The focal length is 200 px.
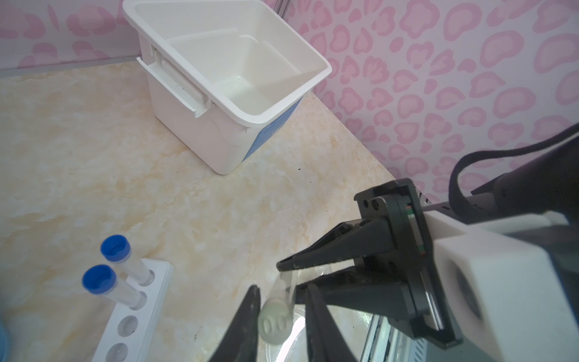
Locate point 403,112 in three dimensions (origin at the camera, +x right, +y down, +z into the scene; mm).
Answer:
(395, -207, 655)

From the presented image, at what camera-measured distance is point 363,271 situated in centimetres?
16.9

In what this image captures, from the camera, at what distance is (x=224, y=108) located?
0.249m

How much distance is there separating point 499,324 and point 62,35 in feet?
2.008

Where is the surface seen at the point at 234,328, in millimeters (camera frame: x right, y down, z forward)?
(-16, 46, 68)

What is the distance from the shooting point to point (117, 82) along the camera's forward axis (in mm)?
395

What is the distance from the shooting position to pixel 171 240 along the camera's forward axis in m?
0.308

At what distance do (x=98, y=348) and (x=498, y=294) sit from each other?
11.79 inches

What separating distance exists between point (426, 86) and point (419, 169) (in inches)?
10.03

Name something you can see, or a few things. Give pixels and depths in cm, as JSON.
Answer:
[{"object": "white-capped test tube", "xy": [275, 323], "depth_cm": 8.6}]

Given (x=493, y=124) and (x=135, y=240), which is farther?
(x=493, y=124)

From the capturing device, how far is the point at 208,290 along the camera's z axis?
0.977ft

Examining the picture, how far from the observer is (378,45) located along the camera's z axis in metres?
0.615

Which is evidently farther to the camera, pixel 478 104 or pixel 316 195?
pixel 478 104

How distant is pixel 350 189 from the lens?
55.9cm

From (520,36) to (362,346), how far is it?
0.710m

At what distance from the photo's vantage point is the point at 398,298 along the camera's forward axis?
0.410ft

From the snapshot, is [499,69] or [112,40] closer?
[112,40]
